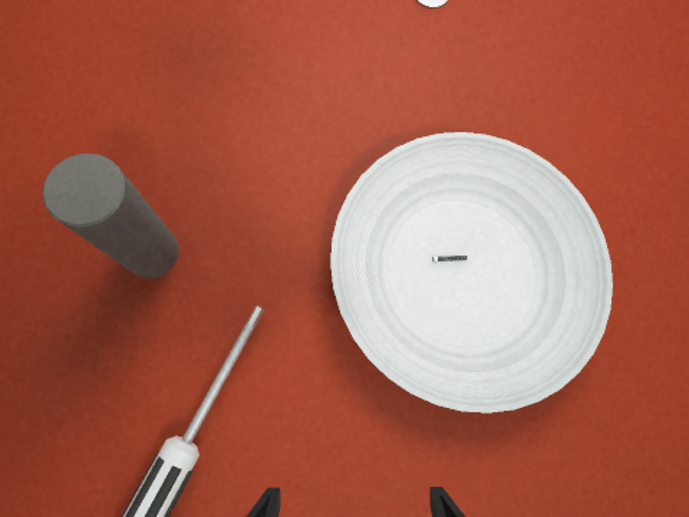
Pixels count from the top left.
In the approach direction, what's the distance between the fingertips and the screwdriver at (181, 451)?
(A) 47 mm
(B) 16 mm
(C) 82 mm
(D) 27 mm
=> (C) 82 mm
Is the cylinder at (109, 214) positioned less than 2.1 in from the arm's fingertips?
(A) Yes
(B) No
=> (B) No
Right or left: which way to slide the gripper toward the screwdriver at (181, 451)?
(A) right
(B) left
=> (B) left
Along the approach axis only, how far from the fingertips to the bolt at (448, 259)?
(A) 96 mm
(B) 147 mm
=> (B) 147 mm
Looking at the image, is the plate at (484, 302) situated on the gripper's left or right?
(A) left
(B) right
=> (B) right
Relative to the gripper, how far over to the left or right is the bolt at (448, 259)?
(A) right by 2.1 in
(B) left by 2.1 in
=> (A) right by 2.1 in
